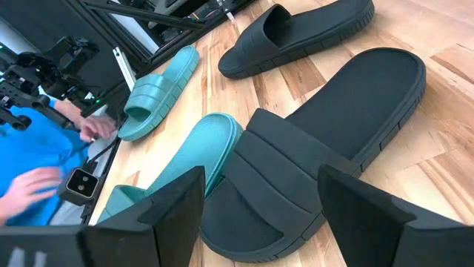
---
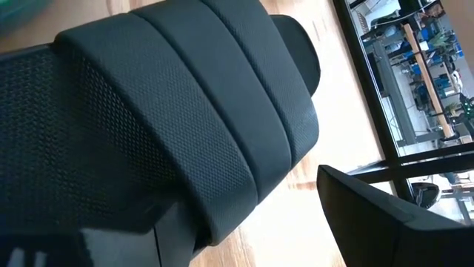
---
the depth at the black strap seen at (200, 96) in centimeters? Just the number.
7.8
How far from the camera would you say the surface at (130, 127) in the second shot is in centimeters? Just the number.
7.0
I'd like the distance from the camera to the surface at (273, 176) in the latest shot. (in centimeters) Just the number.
9.5
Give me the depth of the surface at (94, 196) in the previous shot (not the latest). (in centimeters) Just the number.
40.2
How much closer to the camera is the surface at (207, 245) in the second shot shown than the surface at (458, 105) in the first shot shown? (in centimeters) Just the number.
10.1
